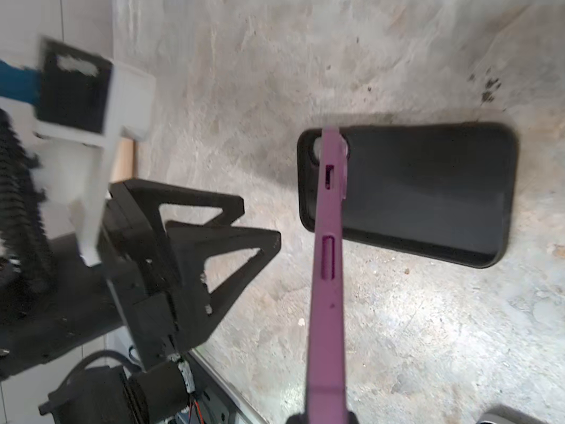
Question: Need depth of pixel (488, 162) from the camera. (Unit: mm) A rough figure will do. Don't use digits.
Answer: one hundred eighty-eight millimetres

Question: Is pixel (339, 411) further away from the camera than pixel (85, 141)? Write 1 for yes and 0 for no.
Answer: 0

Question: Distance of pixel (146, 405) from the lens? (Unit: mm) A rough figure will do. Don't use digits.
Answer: four hundred seventeen millimetres

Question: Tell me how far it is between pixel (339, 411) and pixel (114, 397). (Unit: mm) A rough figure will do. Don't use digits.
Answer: four hundred twenty-one millimetres

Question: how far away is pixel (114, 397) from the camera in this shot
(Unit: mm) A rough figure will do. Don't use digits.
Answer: four hundred four millimetres

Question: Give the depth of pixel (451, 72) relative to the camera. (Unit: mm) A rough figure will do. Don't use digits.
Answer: one hundred ninety-nine millimetres

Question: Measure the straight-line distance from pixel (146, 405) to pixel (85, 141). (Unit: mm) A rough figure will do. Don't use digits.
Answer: three hundred forty-eight millimetres

